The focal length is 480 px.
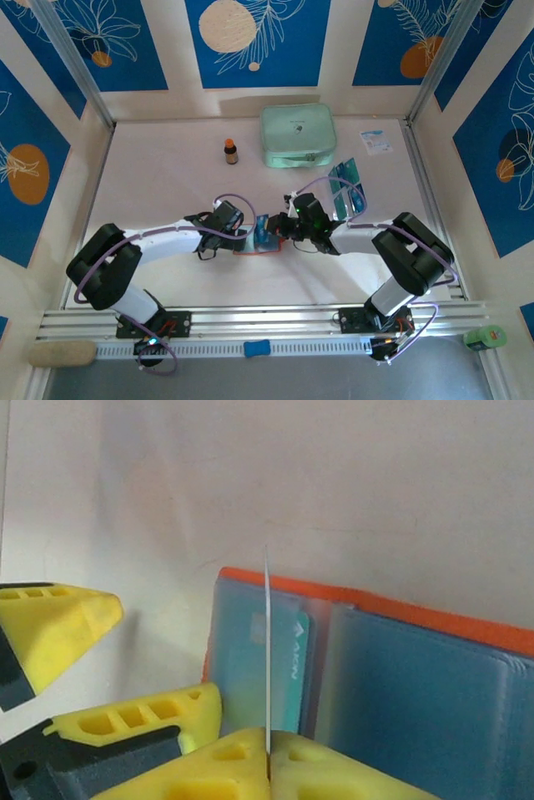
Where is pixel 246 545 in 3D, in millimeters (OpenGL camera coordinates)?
(-8, 22, -187)

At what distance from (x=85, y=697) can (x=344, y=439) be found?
0.866 feet

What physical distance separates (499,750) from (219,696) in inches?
4.06

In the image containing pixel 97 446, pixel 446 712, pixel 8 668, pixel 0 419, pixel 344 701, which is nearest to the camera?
pixel 446 712

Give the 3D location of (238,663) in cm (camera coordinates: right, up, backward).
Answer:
(-1.0, -2.2, -16.9)

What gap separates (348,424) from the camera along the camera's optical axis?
14.7 cm

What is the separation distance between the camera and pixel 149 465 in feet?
0.837

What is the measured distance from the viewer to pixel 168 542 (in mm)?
237

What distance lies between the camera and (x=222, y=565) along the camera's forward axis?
0.199m

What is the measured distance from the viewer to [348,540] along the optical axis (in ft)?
0.482

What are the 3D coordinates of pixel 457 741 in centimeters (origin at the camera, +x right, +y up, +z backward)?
(4.4, -3.3, -11.0)

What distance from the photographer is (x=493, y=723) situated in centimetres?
10.4

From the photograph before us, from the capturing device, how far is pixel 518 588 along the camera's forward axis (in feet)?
0.354

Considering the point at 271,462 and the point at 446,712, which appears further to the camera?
the point at 271,462

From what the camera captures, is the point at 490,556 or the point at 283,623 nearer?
the point at 490,556

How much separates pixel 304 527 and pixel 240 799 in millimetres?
109

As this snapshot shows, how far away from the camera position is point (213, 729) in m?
0.170

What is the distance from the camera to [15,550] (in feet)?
1.656

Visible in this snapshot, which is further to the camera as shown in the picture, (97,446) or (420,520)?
(97,446)

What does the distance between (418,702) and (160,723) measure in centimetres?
8.0

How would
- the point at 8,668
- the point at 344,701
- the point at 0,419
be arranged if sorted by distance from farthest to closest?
the point at 0,419 > the point at 8,668 > the point at 344,701

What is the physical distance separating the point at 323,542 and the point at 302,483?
0.024m

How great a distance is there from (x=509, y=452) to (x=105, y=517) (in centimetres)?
25.3
